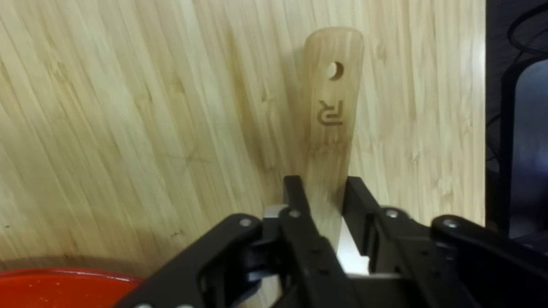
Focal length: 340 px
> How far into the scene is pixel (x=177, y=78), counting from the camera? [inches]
around 6.3 in
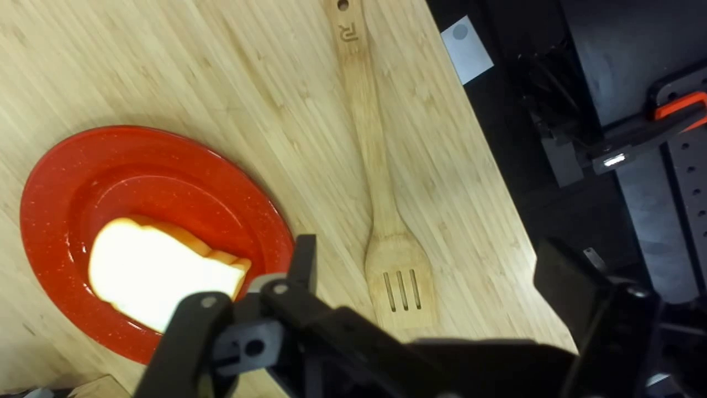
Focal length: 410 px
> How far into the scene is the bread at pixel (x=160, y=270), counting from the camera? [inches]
around 14.2 in
